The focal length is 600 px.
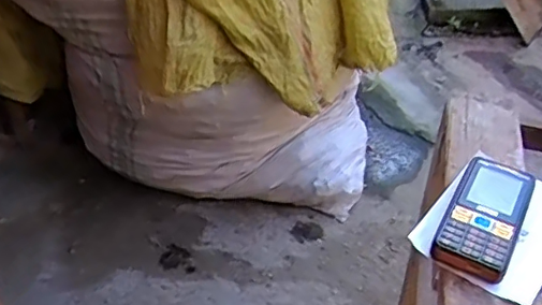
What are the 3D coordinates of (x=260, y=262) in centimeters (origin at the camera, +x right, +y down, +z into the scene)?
(-1.9, 19.1, 103.1)

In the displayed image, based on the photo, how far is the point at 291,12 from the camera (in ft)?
2.64

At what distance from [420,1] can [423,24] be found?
0.190ft

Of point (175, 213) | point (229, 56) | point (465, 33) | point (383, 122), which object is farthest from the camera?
point (465, 33)

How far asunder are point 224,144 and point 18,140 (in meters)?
0.50

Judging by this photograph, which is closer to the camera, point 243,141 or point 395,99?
point 243,141

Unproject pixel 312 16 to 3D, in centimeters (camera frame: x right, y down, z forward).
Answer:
(5.8, -18.8, 82.8)

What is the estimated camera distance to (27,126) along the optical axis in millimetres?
1211

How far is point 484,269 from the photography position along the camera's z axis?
1.480 feet

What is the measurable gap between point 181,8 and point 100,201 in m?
0.53

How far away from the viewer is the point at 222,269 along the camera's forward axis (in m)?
1.02

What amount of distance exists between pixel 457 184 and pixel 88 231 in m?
0.76

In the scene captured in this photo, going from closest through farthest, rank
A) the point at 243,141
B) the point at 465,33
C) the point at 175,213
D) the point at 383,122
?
1. the point at 243,141
2. the point at 175,213
3. the point at 383,122
4. the point at 465,33

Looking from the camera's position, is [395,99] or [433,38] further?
[433,38]

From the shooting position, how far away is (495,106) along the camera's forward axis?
0.62 metres

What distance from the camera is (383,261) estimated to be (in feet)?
3.34

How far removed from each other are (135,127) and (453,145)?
602mm

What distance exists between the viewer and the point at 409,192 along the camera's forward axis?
1.14 meters

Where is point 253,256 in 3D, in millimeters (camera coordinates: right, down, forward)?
(-30, 181, 1042)

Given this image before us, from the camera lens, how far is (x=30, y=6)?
85.2cm

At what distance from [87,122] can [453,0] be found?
0.93 m

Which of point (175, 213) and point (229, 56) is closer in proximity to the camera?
point (229, 56)

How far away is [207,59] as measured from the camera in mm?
783
